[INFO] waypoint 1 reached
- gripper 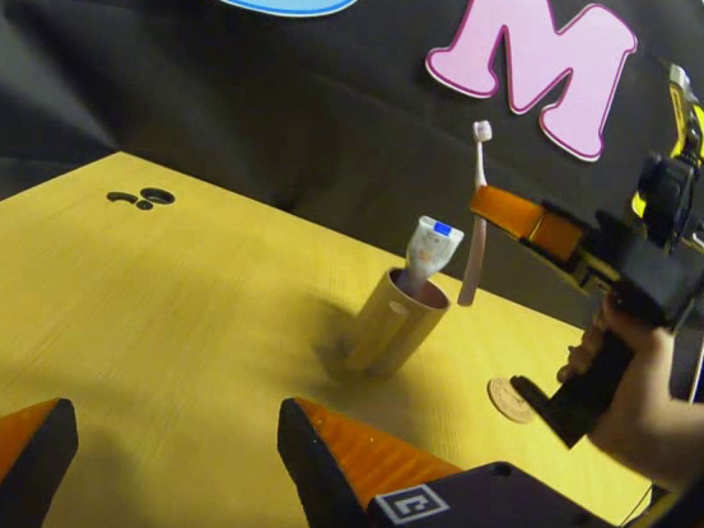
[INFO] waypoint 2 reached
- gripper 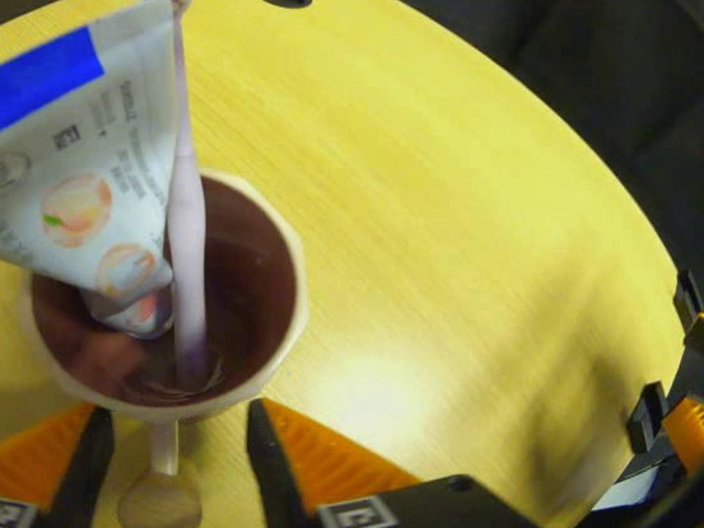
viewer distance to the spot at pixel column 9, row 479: 6 cm.
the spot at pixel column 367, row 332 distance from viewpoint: 23 cm.
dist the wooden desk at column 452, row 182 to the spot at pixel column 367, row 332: 14 cm.
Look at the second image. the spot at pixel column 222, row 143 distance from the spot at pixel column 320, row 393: 18 cm.
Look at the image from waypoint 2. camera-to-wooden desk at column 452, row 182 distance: 30 cm.
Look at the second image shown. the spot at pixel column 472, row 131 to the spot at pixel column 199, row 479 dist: 35 cm.
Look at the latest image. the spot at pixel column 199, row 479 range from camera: 17 cm.
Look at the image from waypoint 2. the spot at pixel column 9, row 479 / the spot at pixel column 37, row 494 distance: 1 cm.
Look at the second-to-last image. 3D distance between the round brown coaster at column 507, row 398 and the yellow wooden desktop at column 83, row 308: 49 cm.
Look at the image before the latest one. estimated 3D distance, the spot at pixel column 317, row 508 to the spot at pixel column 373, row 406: 27 cm.
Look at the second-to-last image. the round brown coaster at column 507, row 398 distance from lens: 47 cm.
